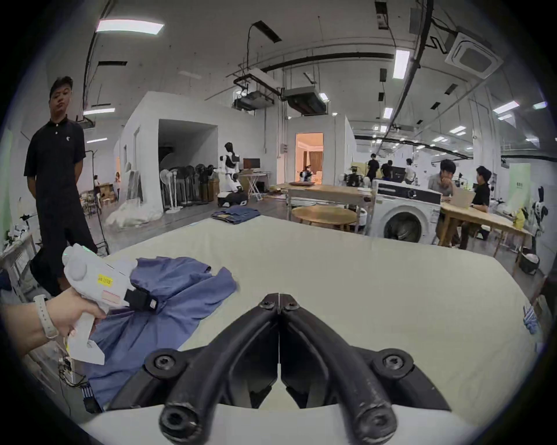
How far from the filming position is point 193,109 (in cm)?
335.5

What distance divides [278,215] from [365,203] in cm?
207.8

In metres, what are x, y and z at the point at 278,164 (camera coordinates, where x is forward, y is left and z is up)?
(5.981, -0.014, 2.202)

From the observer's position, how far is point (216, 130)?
425.3 cm

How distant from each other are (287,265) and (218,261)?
9.84 inches

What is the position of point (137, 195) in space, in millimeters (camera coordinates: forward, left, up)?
(2837, 3245, 633)

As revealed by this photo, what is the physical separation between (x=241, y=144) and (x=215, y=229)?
5.133 metres

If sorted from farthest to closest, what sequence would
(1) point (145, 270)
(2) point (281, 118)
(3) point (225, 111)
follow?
(2) point (281, 118) → (3) point (225, 111) → (1) point (145, 270)

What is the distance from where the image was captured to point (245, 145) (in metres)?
5.294

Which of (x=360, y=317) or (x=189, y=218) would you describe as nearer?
(x=360, y=317)

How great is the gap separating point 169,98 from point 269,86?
2.848 metres

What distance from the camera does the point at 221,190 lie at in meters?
4.792

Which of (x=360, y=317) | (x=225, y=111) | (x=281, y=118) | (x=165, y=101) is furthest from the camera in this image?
(x=281, y=118)

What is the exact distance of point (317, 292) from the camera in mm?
429

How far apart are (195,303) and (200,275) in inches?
3.82

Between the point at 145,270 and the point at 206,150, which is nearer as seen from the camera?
the point at 145,270

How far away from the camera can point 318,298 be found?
405mm

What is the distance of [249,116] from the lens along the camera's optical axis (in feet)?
16.999

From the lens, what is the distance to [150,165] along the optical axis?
9.481ft

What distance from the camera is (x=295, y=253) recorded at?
2.133 ft

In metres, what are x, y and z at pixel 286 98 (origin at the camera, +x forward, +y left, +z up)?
(4.319, -0.254, 4.006)

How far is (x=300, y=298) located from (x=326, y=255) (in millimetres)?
270
